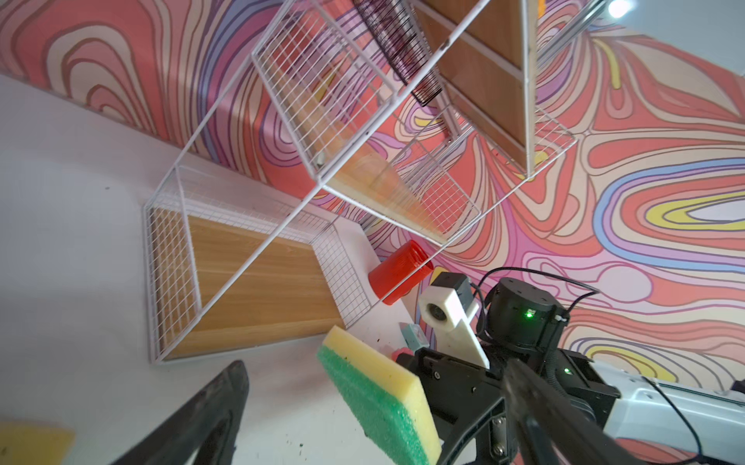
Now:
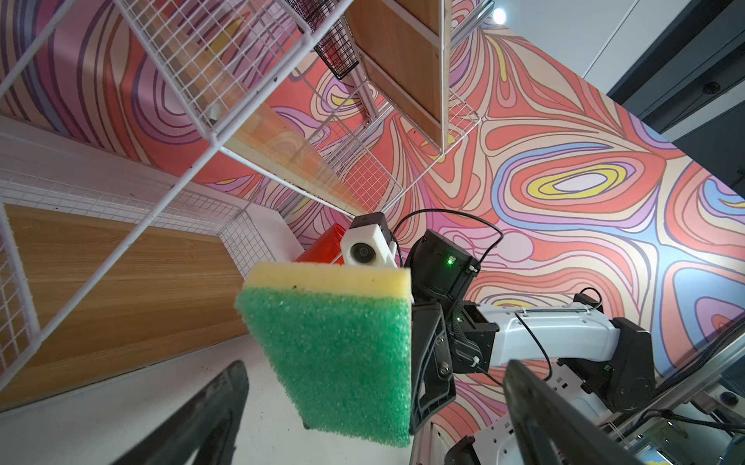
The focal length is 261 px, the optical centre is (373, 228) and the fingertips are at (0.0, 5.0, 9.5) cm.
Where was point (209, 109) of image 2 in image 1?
[317, 156]
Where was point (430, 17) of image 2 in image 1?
[514, 53]
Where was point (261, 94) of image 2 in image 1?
[356, 144]
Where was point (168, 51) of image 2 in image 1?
[292, 111]
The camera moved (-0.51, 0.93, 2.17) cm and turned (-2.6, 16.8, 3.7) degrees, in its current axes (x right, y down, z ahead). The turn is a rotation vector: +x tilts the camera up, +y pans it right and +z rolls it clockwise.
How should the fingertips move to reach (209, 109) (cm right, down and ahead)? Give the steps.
Same point in image 1: (317, 156)
Lens distortion: small
Corrected for the turn = (317, 156) rotated by (2.6, -16.8, -3.7) degrees = (221, 140)
Disparity in y = 140 - 109 = 31 px
Pixels from centre = 140 - 228 = -88 px
Depth = (focal length * move down - pixels from centre * move ahead) / disparity = (261 * 0.93 - (-88) * 2.17) / 31 = (242.73 - (-190.96)) / 31 = 433.69 / 31 = 14.0 cm
Right of the camera ~ -8.9 cm
Down from the camera ~ -6.0 cm
From the fingertips = (right, down, depth) - fingertips = (-8.9, -6.0, 14.0) - (0.0, 5.0, 9.5) = (-8.9, -11.0, 4.5) cm
If I closed now, would that point be between the fingertips? no
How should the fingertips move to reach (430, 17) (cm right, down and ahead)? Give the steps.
Same point in image 1: (514, 53)
Lens distortion: small
Corrected for the turn = (514, 53) rotated by (2.6, -16.8, -3.7) degrees = (419, 48)
Disparity in y = 48 - 17 = 31 px
Pixels from centre = 48 - 228 = -180 px
Depth = (focal length * move down - pixels from centre * move ahead) / disparity = (261 * 0.93 - (-180) * 2.17) / 31 = (242.73 - (-390.6)) / 31 = 633.33 / 31 = 20.4 cm
Right of the camera ~ 4.5 cm
Down from the camera ~ -15.5 cm
From the fingertips = (right, down, depth) - fingertips = (4.5, -15.5, 20.4) - (0.0, 5.0, 9.5) = (4.5, -20.5, 10.9) cm
If I closed now, would that point be between the fingertips? no
